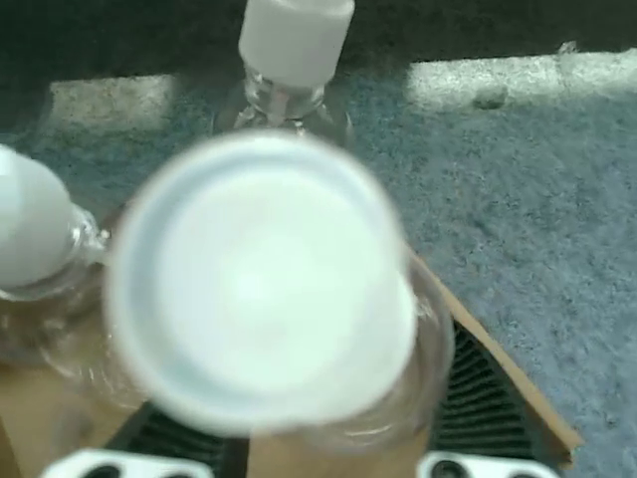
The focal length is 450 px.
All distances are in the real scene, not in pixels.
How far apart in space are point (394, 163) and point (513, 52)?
12.5 cm

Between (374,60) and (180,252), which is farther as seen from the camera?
(374,60)

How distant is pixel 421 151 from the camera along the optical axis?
24.1cm

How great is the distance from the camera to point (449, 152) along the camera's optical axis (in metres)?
0.243

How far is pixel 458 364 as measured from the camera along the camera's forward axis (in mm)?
105

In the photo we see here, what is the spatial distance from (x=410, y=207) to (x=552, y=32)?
18.0cm

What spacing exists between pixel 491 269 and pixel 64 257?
0.590ft

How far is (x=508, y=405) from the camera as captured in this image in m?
0.089

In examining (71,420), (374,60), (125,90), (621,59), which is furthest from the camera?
(621,59)

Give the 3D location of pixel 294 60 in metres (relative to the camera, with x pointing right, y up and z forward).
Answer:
(-0.008, 0.039, 0.097)

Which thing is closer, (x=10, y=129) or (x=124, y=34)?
(x=10, y=129)

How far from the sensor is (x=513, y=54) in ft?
0.938

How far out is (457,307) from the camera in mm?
150

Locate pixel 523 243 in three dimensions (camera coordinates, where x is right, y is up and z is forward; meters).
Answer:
(0.095, -0.002, 0.221)

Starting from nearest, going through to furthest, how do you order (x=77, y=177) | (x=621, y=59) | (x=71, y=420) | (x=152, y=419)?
(x=152, y=419) < (x=71, y=420) < (x=77, y=177) < (x=621, y=59)

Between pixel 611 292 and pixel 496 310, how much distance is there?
60 millimetres

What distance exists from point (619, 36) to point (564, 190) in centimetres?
15.1

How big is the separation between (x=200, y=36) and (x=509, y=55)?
0.623 ft

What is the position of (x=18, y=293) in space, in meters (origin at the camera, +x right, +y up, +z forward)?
(-0.058, -0.010, 0.084)

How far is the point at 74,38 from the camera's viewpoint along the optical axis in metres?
0.251

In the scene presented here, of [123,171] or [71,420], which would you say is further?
[123,171]

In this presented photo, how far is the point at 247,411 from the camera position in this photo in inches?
3.33

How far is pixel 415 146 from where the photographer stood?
0.242 m
